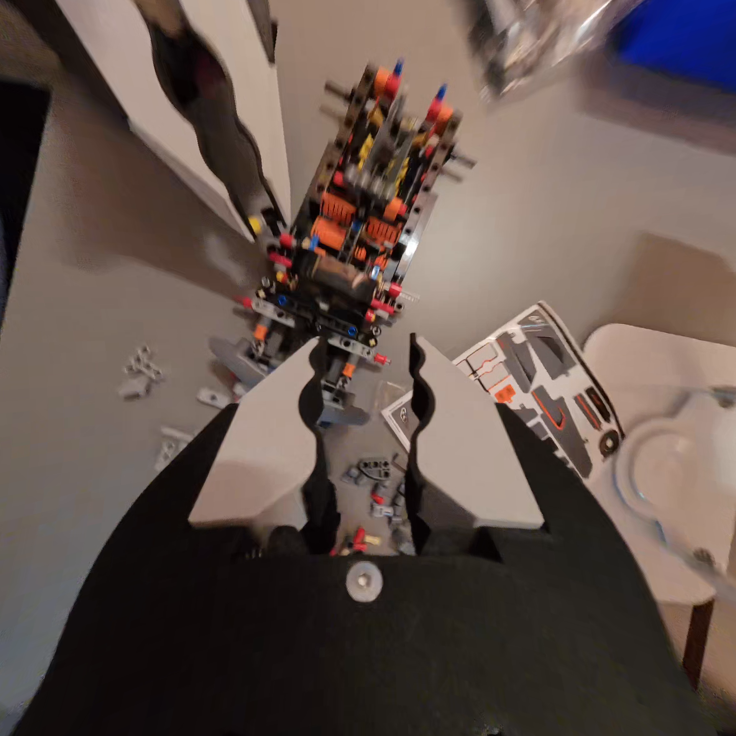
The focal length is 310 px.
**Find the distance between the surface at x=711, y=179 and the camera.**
26.4 cm.

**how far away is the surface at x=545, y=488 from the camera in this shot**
6.9 cm.

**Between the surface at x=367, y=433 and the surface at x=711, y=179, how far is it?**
36.3 cm.

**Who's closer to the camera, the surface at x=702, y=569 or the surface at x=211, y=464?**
The surface at x=211, y=464.

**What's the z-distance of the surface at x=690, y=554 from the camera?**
25.0 cm.

